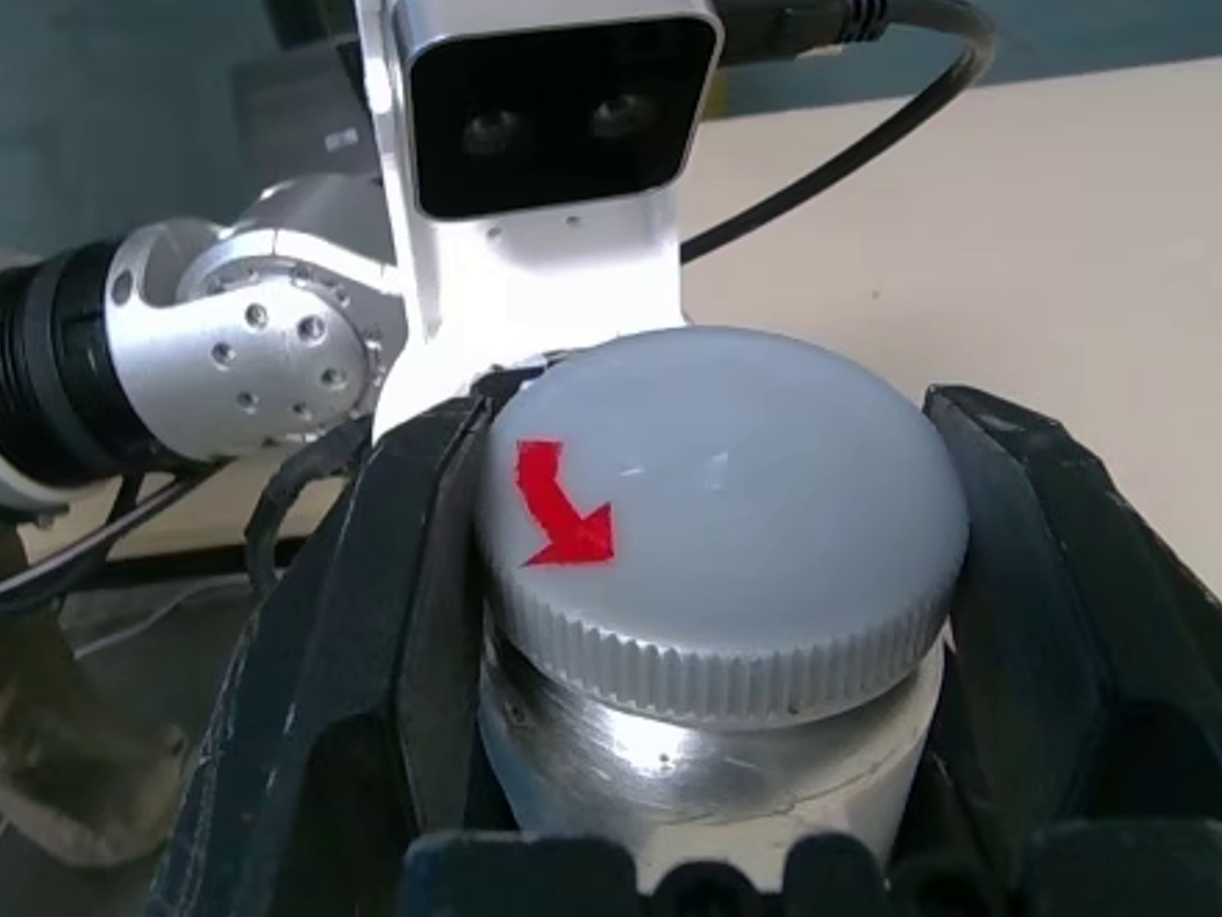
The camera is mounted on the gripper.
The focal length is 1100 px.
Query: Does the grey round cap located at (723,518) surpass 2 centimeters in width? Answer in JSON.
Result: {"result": true}
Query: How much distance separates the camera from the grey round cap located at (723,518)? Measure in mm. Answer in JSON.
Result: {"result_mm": 108}
